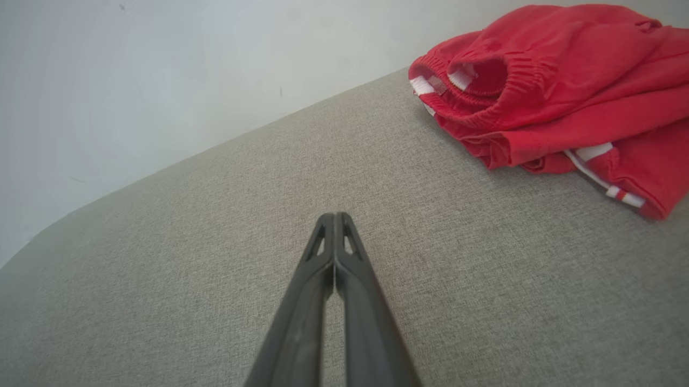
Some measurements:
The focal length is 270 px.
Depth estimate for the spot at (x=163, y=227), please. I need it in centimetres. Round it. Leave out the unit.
23
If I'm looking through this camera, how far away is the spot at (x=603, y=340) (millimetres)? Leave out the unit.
101
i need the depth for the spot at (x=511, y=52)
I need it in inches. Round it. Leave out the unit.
5
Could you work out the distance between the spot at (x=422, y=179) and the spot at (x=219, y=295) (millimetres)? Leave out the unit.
153
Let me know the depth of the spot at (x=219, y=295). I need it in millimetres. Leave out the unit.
165
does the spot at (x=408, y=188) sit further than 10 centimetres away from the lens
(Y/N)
Y
